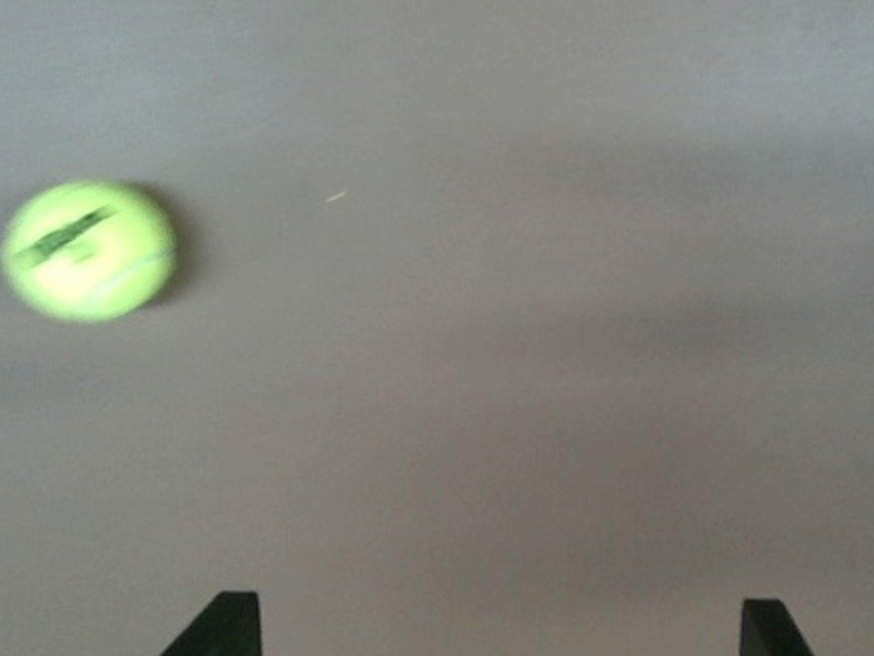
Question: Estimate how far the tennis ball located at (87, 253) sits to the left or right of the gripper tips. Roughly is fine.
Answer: It comes to 8 inches to the left.

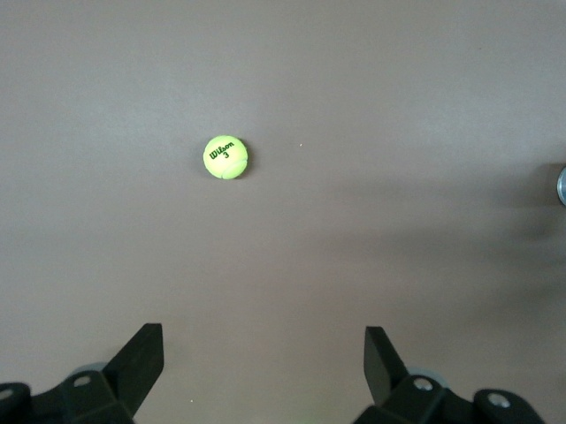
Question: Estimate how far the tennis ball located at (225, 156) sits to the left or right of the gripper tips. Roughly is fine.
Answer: It comes to 3 inches to the left.

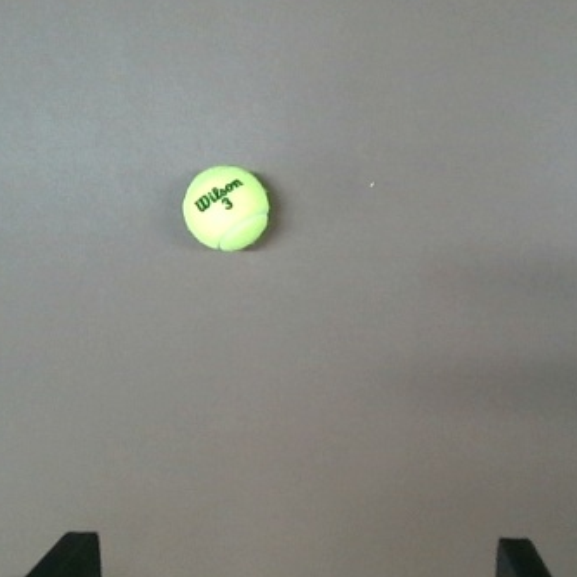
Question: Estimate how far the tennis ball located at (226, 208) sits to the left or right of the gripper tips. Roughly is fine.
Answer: It comes to 3 inches to the left.

